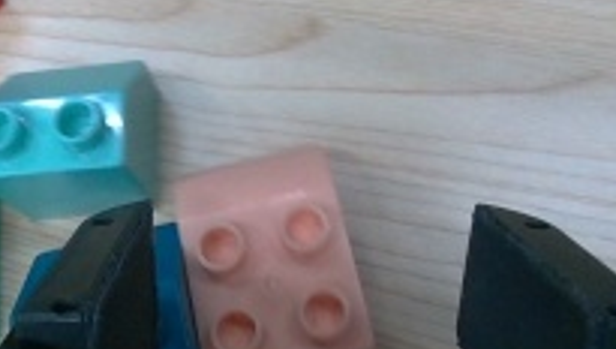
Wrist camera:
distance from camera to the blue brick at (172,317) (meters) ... 0.12
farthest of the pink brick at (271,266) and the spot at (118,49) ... spot at (118,49)
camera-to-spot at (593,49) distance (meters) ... 0.16
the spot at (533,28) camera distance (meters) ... 0.16
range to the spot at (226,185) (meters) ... 0.13
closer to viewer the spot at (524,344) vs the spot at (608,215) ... spot at (524,344)
